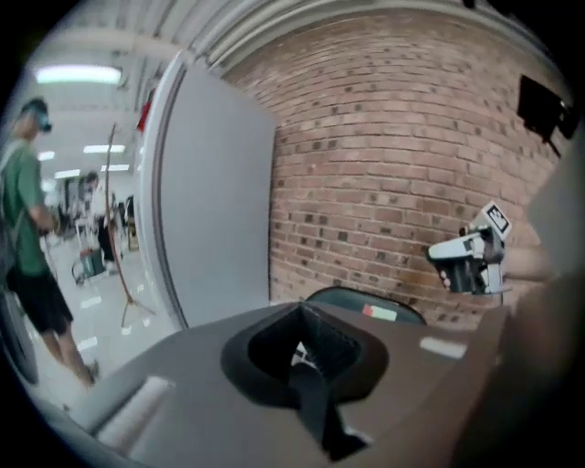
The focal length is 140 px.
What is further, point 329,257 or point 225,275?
point 329,257

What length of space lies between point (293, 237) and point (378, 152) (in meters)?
0.56

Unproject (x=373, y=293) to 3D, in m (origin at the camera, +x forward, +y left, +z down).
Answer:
(0.553, -0.359, 0.277)

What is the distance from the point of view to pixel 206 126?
0.35m

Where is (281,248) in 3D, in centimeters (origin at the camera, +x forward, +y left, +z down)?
(79.3, 8.0, 8.6)

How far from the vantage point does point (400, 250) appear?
475 millimetres

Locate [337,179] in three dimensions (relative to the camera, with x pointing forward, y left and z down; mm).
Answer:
(570, -188, -237)

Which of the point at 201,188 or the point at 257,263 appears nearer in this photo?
the point at 201,188

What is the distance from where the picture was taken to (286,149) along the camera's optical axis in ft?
2.22

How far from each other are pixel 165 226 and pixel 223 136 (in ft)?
1.21

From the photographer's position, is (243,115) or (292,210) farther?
(292,210)

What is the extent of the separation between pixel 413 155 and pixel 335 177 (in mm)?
337

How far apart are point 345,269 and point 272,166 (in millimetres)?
669

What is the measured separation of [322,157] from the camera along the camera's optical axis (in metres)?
0.59

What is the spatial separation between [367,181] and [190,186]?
2.127 ft

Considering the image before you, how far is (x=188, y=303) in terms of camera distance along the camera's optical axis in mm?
404

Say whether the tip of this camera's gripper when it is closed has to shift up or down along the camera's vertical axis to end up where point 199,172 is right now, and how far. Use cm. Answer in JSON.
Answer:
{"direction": "up", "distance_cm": 25.6}

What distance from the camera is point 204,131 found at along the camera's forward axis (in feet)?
1.15

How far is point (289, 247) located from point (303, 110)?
0.75 m

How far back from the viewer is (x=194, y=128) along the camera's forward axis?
12.56 inches

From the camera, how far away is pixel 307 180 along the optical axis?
64.5cm

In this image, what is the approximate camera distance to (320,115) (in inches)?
21.55

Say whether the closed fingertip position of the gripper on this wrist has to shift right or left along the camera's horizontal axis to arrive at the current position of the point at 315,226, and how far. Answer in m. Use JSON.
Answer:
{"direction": "right", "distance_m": 0.093}

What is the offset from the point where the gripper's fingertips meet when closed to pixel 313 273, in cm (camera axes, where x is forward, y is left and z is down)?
(59.7, -8.8, 16.0)

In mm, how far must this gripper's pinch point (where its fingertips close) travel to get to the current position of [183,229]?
457

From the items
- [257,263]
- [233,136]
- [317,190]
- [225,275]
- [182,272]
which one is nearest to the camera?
[182,272]

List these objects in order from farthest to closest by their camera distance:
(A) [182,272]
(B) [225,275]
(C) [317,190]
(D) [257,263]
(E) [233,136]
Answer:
(D) [257,263], (C) [317,190], (B) [225,275], (E) [233,136], (A) [182,272]
